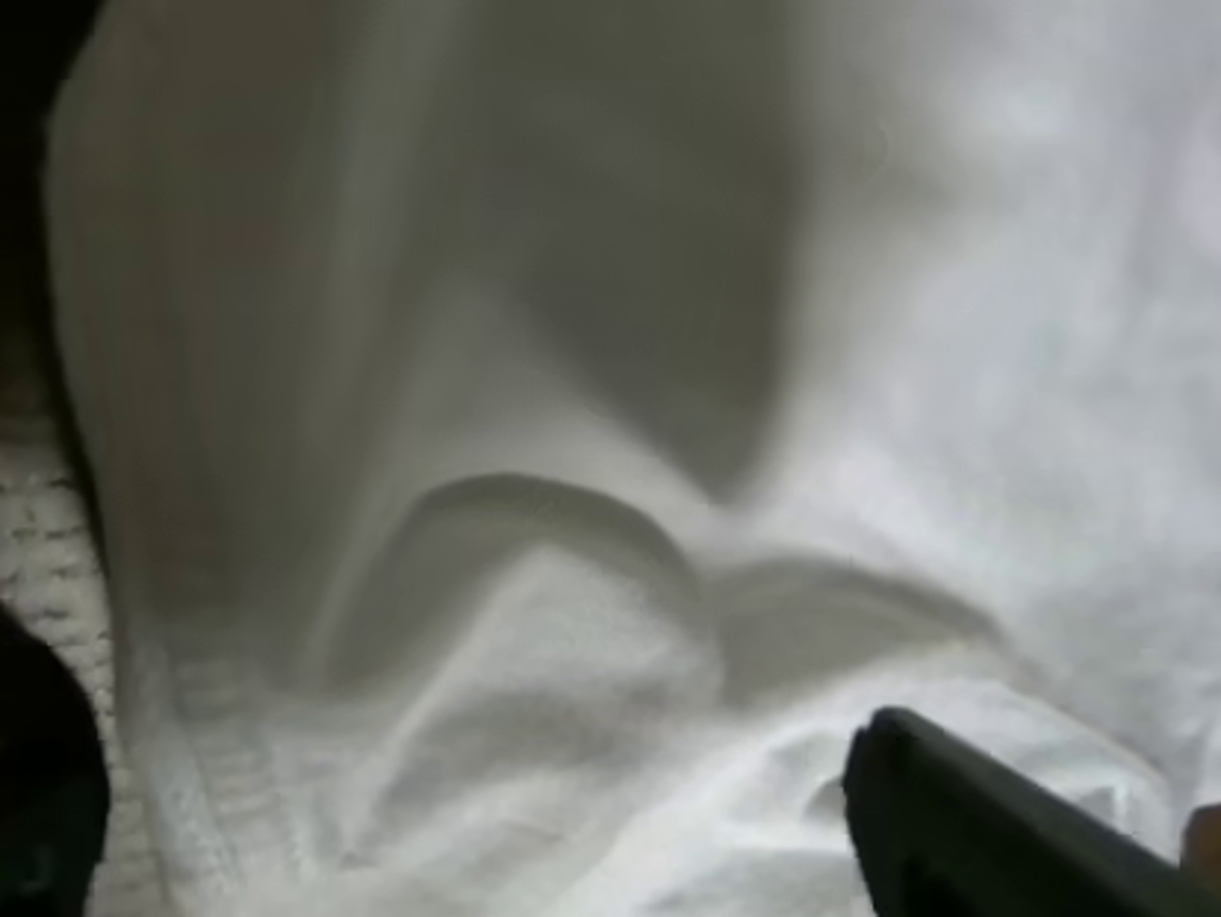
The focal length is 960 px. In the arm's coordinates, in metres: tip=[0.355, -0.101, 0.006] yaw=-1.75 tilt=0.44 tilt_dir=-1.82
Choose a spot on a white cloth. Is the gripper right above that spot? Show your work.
White cloth: pixel (738, 272)
Going straight down, the gripper lands at: (440, 709)
Error right in the picture ≈ 0.036 m
Error up in the picture ≈ 0.042 m
Picture right, in the arm's axes = (cos(yaw), sin(yaw)) = (cos(-1.75), sin(-1.75)) = (-0.178, -0.984)
Picture up, in the arm's axes = (-sin(yaw), cos(yaw)) = (0.984, -0.178)
Move = error right × picture right + error up × picture up = 0.036 × (-0.178, -0.984) + 0.042 × (0.984, -0.178) = (0.035, -0.043) m
Goal = tip + move = (0.355, -0.101) + (0.035, -0.043) = (0.390, -0.144) m
Distance to move = √(0.035² + (-0.043)²) = 0.055 m
Lined up (within 0.02 m)? 0.055 ≥ 0.02, so no
